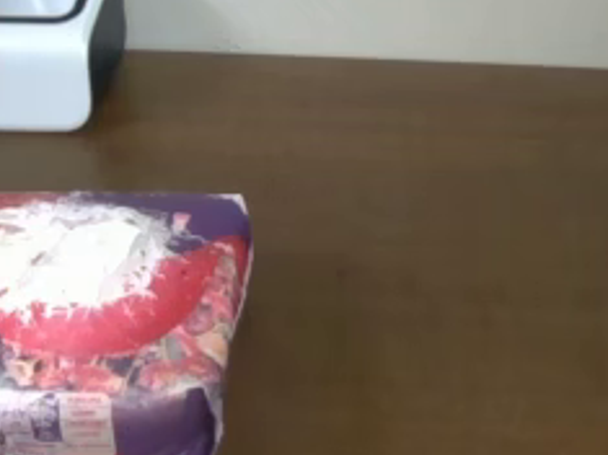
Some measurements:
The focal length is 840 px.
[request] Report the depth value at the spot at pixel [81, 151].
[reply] 51.2 centimeters.
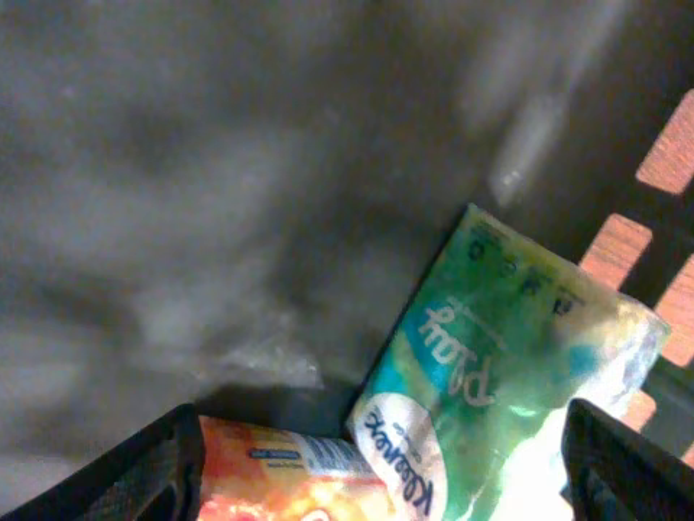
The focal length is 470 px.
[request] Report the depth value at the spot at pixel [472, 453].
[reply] 9.9 centimeters.
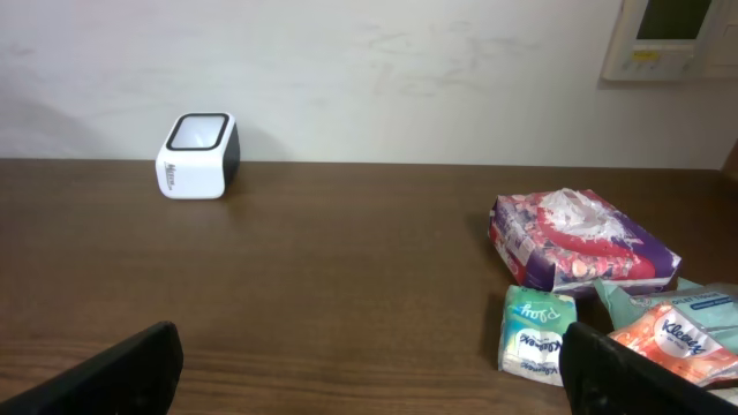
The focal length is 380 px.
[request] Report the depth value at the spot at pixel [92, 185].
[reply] 55.0 centimeters.
